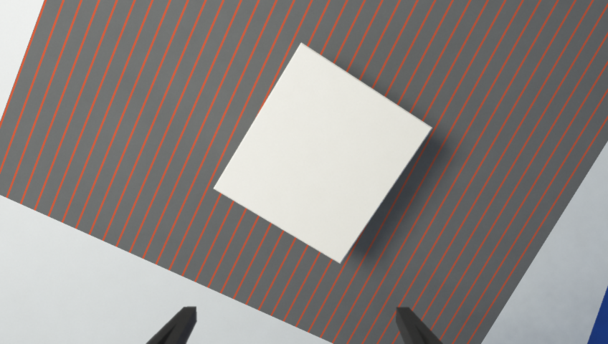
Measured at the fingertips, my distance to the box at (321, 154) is 120mm.
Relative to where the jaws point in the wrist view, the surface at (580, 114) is 61mm up.
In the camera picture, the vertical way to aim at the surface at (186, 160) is up.
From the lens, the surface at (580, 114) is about 291mm away.
